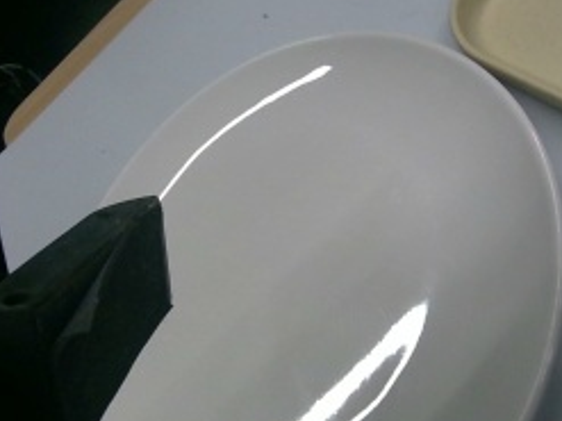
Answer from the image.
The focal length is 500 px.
- Let me know the depth of the spot at pixel (48, 7). Roughly is fine.
- 60 inches
- Quick one: depth of the spot at pixel (69, 60)? Roughly is fine.
- 17 inches
- In this picture, how far from the camera is the spot at pixel (146, 376)? Roughly is fine.
- 8 inches
- what's the real distance the spot at pixel (69, 60) to the spot at pixel (460, 308)
Roughly is fine.
- 16 inches
- What is the distance between the camera and the spot at pixel (444, 294)? Roughly is fine.
- 6 inches
- Depth to the spot at pixel (460, 308), please. Roughly is fine.
- 6 inches
